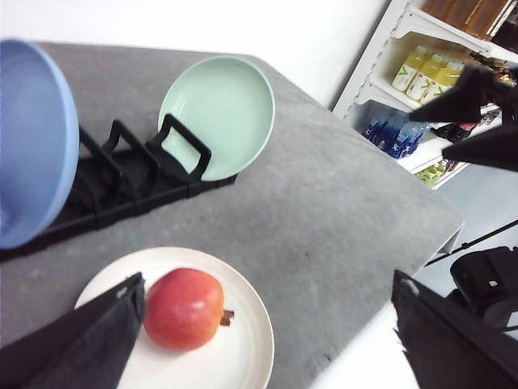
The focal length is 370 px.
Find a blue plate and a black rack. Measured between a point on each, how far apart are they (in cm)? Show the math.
Blue plate: pixel (38, 115), depth: about 37.6 cm
Black rack: pixel (117, 185), depth: about 44.5 cm
Offset across the image: about 8.7 cm
Depth offset = 44.5 - 37.6 = 6.9 cm
Total distance = sqrt(offset across the image^2 + depth offset^2) = sqrt(8.7^2 + 6.9^2) = 11.1 cm
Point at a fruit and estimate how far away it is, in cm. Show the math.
Position in the image: (186, 312)
Edge pixels: (159, 278), (208, 340)
Size in pixels = sqrt((208 - 159)^2 + (340 - 278)^2) = 79 px
Physical size: about 7.4 cm
Depth = focal length * physical size / size in pixels = 370 * 7.4 / 79 = 34.7 cm
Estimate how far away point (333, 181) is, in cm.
77.5
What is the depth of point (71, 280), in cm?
39.5
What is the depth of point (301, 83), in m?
1.576
